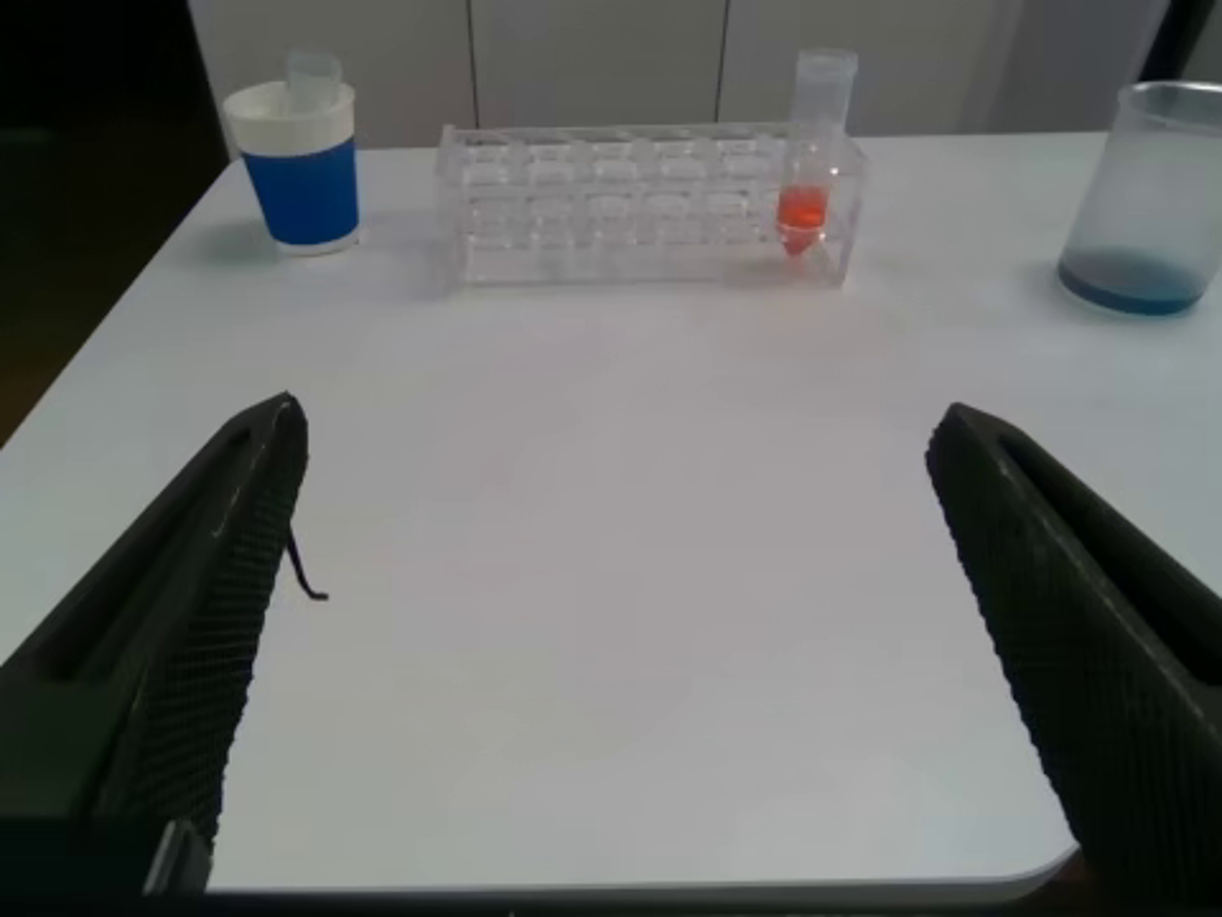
To fit around the blue-banded paper cup at [296, 143], the fingers should spread 6.4 centimeters.
The length of the blue-banded paper cup at [296, 143] is about 10.0 centimeters.
The blue-banded paper cup at [296, 143] lies at roughly 48.4 centimeters from the camera.
